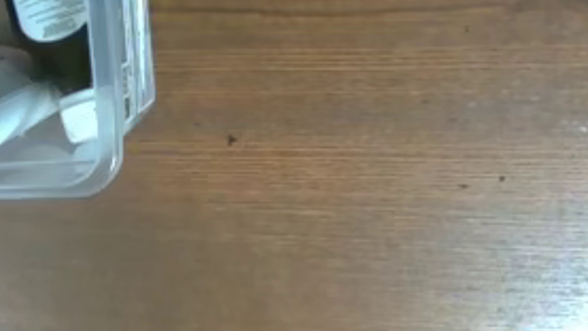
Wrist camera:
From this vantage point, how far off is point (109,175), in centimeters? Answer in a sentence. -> Along the camera's viewing axis, point (109,175) is 27.6cm out.
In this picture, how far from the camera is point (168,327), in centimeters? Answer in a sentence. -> Point (168,327) has a depth from the camera of 39.3cm.
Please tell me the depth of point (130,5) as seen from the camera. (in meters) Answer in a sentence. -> Seen from the camera, point (130,5) lies at a depth of 0.309m.
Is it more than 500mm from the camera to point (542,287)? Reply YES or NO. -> NO
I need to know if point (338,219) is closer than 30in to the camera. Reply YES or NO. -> YES
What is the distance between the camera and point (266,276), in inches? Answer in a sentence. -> Relative to the camera, point (266,276) sits at a depth of 15.0in.
